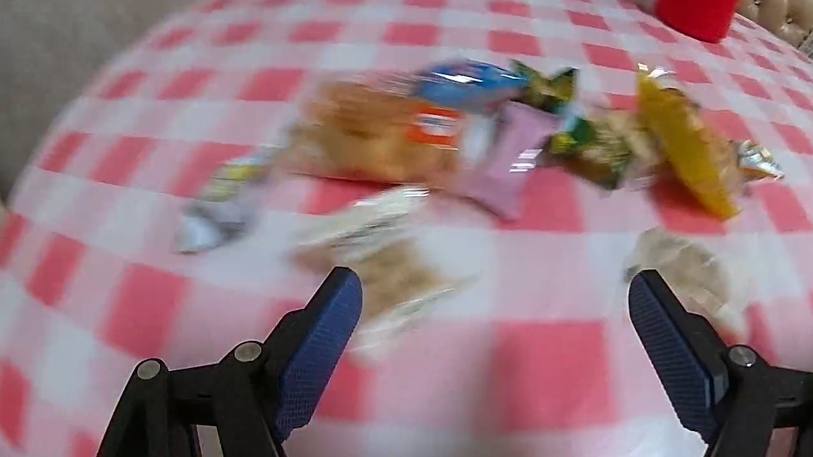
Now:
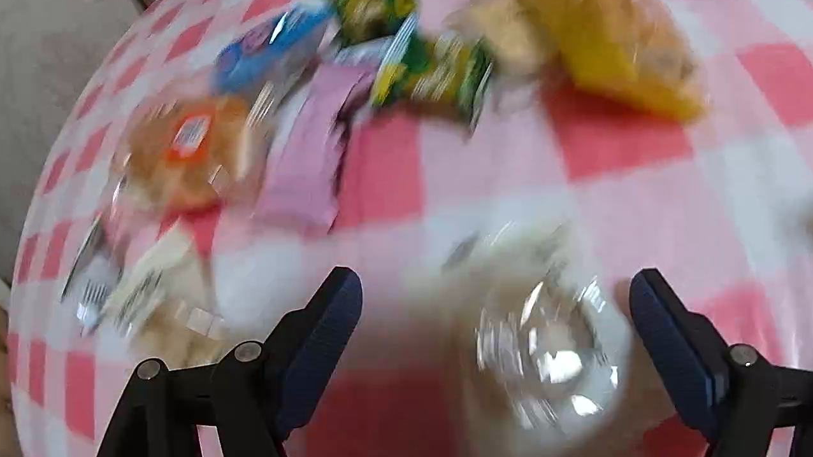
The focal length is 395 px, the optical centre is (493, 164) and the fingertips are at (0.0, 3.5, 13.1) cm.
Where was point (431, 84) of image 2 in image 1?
[594, 155]
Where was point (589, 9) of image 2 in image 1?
[699, 138]
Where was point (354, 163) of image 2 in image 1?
[529, 188]
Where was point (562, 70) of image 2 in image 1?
[668, 171]
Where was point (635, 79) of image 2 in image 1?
[717, 187]
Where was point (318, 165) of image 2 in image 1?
[513, 180]
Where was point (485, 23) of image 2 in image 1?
[622, 127]
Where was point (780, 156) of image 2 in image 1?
[772, 246]
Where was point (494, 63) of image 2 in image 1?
[629, 155]
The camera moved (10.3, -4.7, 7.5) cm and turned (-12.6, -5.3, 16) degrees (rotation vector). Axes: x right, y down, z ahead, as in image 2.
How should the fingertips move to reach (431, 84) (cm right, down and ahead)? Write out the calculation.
Match in image 1: (594, 155)
Lens distortion: small
Corrected for the turn = (594, 155) rotated by (12.6, 5.3, -16) degrees = (619, 31)
Parallax in x = 619 - 431 = 188 px
Pixels from centre = 619 - 493 = 126 px
Depth = (focal length * move right - pixels from centre * move ahead) / parallax = (395 * 10.3 - 126 * 7.5) / 188 = (4068.5 - 945) / 188 = 3123.5 / 188 = 16.6 cm
Right of the camera = (x - centre x) * depth / focal length = (431 - 493) * 16.6 / 395 = -2.6 cm
Down from the camera = (y - centre y) * depth / focal length = (84 - 164) * 16.6 / 395 = -3.4 cm
Offset = (right, down, depth) - fingertips = (-2.6, -3.4, 16.6) - (0.0, 3.5, 13.1) = (-2.6, -6.9, 3.5) cm
Would closing now pinch that exact spot? no
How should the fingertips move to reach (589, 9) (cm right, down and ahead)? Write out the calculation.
Match in image 1: (699, 138)
Lens distortion: too large to triangulate
Depth ~ 13.6 cm
Right of the camera ~ 3.6 cm
Down from the camera ~ -5.8 cm
Offset = (right, down, depth) - fingertips = (3.6, -5.8, 13.6) - (0.0, 3.5, 13.1) = (3.6, -9.3, 0.5) cm
Would closing now pinch that exact spot? no
